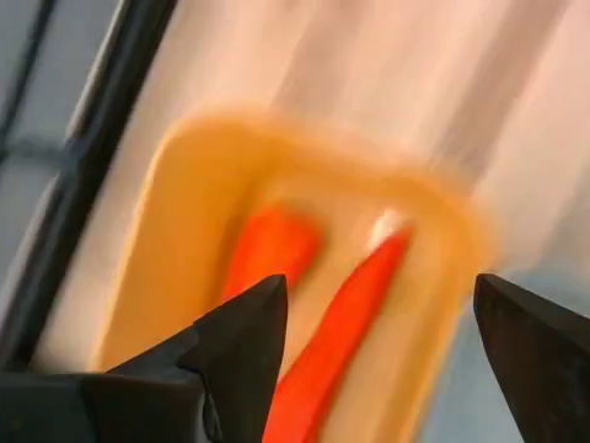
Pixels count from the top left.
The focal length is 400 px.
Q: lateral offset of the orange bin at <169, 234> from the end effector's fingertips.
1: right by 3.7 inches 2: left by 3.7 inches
2: left by 3.7 inches
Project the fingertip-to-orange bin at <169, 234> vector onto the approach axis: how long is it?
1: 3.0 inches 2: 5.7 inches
1: 3.0 inches
